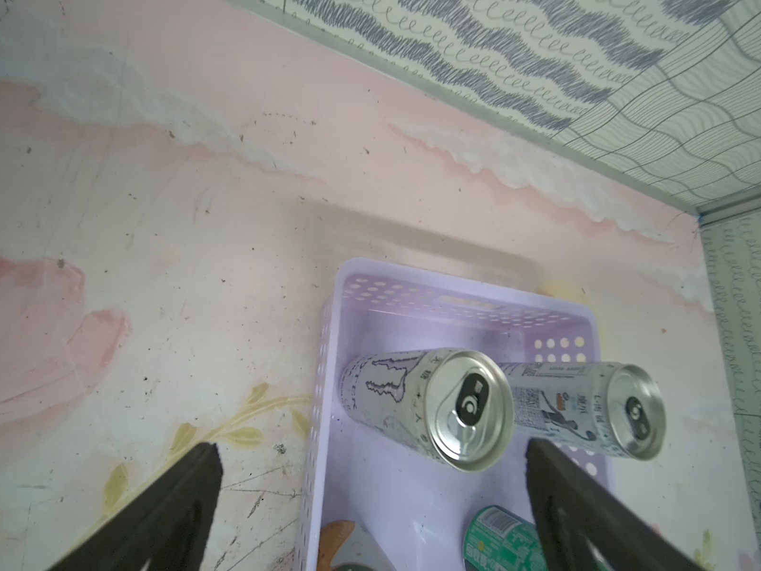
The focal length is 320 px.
Which half of the photo, left or right, would you crop off to get rid of the green can at (503, 546)?
right
Suppose the image is cut down the middle and the two halves trade places. Would the green can at (503, 546) then sit in the left-hand half?
yes
